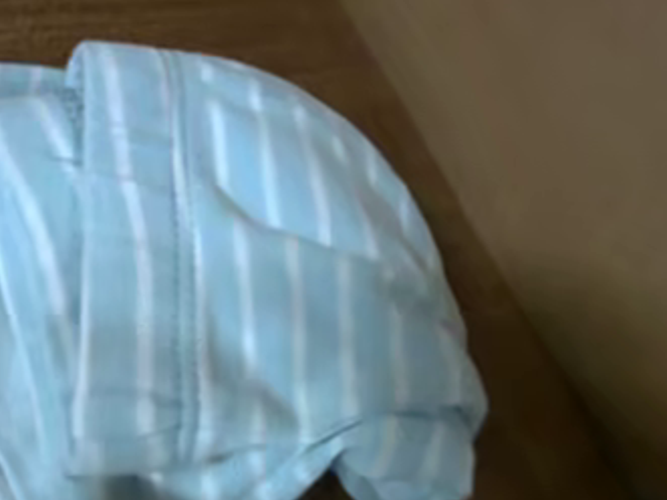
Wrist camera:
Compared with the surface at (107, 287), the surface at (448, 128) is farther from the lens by 11 centimeters.
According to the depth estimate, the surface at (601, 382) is 20 centimeters from the camera.
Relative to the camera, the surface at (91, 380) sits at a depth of 11 centimeters.
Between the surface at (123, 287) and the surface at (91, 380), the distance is 2 centimeters.
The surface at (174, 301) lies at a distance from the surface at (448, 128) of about 13 centimeters.
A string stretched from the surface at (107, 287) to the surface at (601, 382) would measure 16 centimeters.
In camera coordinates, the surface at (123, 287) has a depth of 12 centimeters.
